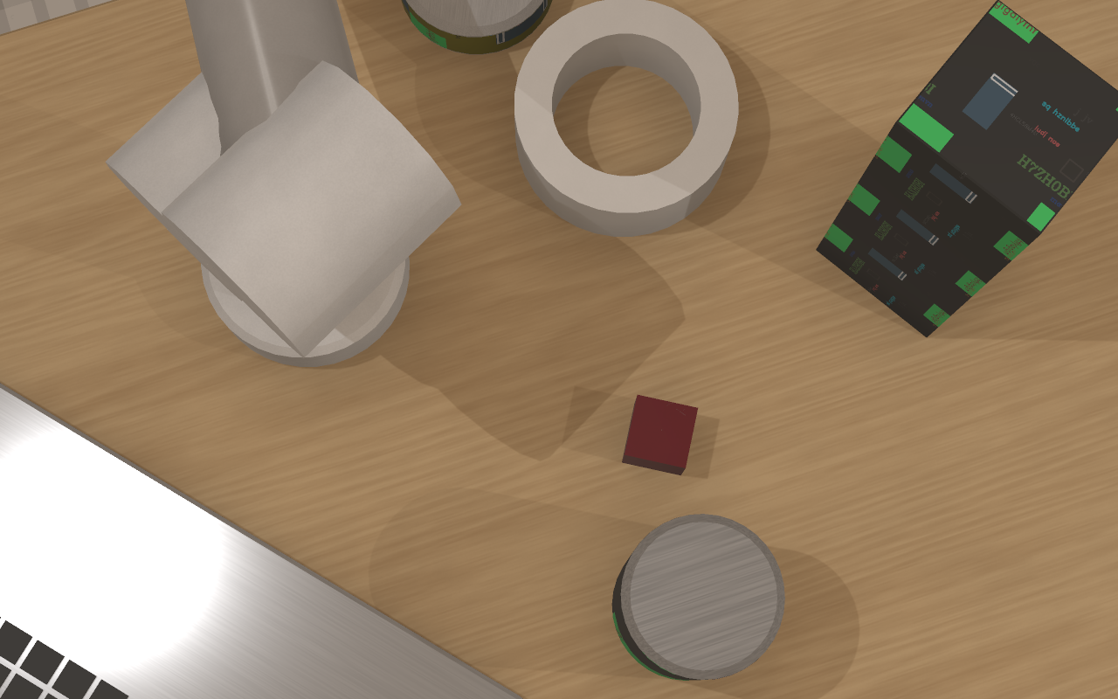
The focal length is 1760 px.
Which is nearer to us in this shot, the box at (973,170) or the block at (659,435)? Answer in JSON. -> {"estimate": "box"}
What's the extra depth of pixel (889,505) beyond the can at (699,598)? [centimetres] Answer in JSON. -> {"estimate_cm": 11.9}
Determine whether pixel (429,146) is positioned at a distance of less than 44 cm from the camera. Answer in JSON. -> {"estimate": false}
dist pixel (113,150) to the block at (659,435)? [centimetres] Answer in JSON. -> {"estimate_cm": 32.9}
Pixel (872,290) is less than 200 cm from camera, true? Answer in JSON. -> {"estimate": true}
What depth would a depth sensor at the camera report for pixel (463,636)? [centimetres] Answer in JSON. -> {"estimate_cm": 89.4}
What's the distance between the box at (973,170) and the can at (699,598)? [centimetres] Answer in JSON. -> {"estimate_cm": 22.4}
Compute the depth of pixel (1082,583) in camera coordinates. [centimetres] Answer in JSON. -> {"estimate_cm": 90.2}
